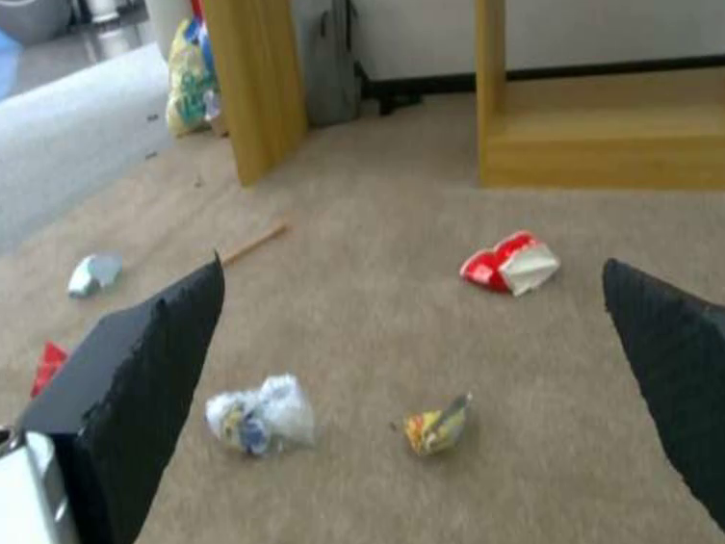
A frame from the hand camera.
[request] Please estimate how far the spot at (573, 196) lies from the spot at (231, 61). [cm] A rough figure will do. Don't use digits.
[reply] ninety-one centimetres
[request] Which is farther from the spot the photo was taken from, the spot at (358, 1) or the spot at (231, 61)?
[reply] the spot at (358, 1)
[request] Checking: how far is the spot at (351, 367) from my camera right now (cm)? A rough figure will do. Don't use digits.
[reply] seventy-three centimetres
[request] Which lies at the greater depth: the spot at (238, 120) or the spot at (353, 37)?
[reply] the spot at (353, 37)
[request] For my depth test, please say which of the spot at (283, 332) and the spot at (573, 196) is the farther object.
[reply] the spot at (573, 196)
[request] What is the Euclidean distance between the spot at (351, 367) and the spot at (283, 332) (cm)? A rough figure will do. Don't use digits.
[reply] sixteen centimetres
